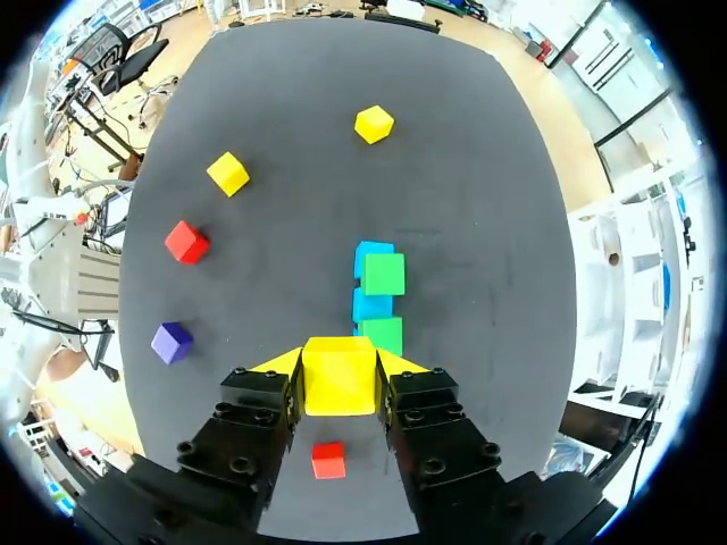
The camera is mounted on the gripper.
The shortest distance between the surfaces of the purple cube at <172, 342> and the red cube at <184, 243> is 6.3 centimeters.
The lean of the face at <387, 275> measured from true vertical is 89°.
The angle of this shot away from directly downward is 11°.
